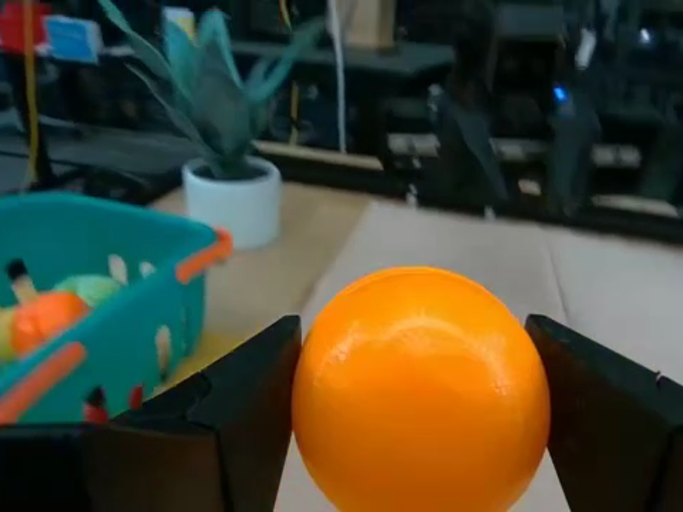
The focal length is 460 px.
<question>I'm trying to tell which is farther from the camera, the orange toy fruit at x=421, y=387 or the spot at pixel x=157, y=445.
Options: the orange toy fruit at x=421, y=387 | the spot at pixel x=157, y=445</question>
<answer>the orange toy fruit at x=421, y=387</answer>
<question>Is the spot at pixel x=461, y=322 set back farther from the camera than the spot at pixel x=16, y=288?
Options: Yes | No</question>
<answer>No</answer>
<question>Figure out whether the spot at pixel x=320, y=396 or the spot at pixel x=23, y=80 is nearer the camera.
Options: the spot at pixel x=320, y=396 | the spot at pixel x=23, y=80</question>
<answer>the spot at pixel x=320, y=396</answer>
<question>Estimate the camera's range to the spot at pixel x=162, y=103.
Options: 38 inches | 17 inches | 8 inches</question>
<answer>17 inches</answer>
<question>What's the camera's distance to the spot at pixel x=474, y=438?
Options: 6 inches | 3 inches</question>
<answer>3 inches</answer>
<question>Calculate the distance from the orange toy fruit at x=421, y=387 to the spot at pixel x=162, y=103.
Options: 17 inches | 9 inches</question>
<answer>17 inches</answer>
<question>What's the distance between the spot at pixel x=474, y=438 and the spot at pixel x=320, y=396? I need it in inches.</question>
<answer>1 inch</answer>
